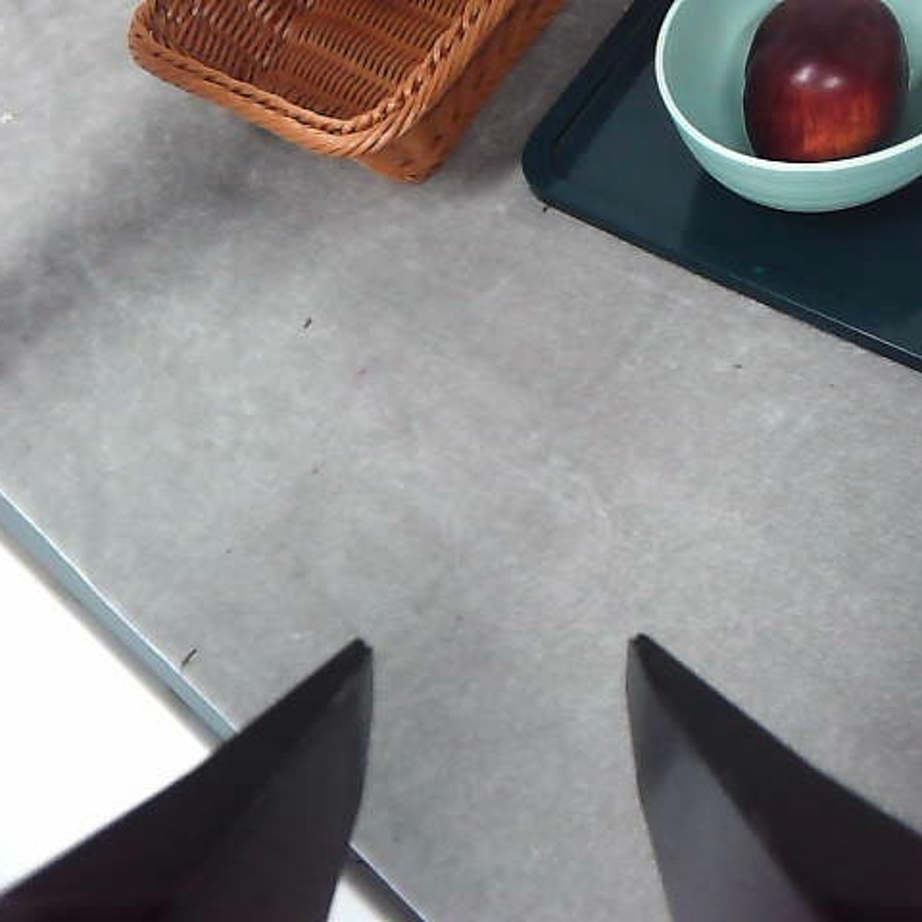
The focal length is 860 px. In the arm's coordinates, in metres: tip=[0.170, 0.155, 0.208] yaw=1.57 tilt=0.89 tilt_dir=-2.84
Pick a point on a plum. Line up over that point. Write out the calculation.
Plum: pixel (823, 72)
Going straight down, the gripper lands at: (693, 799)
Error right in the image ≈ 0.074 m
Error up in the image ≈ 0.228 m
Image right, in the arm's axes = (cos(yaw), sin(yaw)) = (cos(1.57), sin(1.57)) = (0.001, 1.000)
Image up, in the arm's axes = (-sin(yaw), cos(yaw)) = (-1.000, 0.001)
Move = error right · image right + error up · image up = 0.074 · (0.001, 1.000) + 0.228 · (-1.000, 0.001) = (-0.228, 0.074) m
Target = tip + move = (0.170, 0.155) + (-0.228, 0.074) = (-0.058, 0.229) m
Distance to move = √((-0.228)² + 0.074²) = 0.240 m
Lined up to begin with (within 0.02 m)? 0.240 ≥ 0.02, so no
